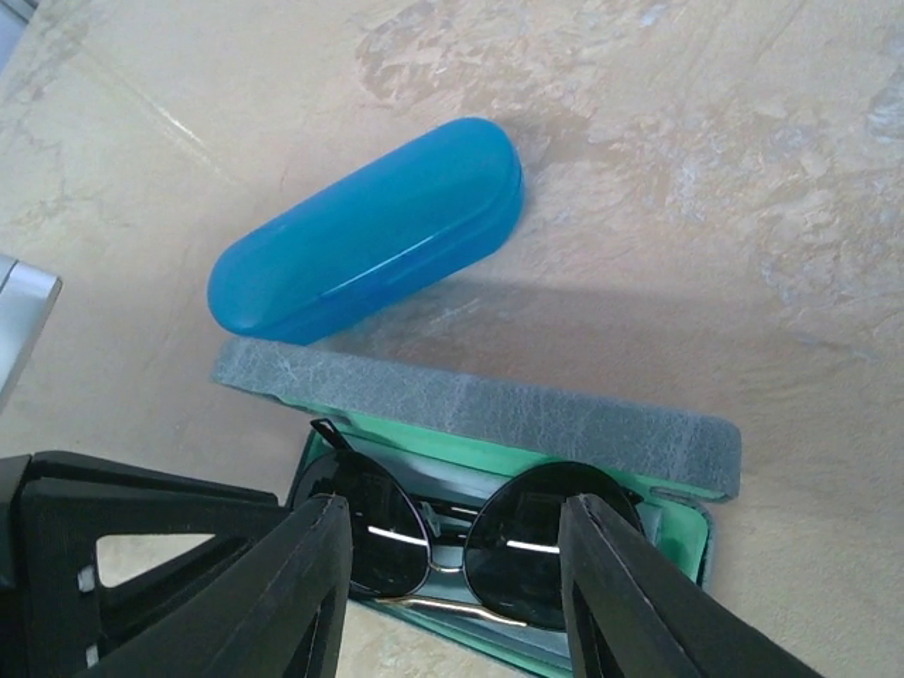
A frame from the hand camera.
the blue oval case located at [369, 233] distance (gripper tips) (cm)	16.7
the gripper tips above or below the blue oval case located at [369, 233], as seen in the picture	below
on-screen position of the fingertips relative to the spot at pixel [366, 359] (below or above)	below
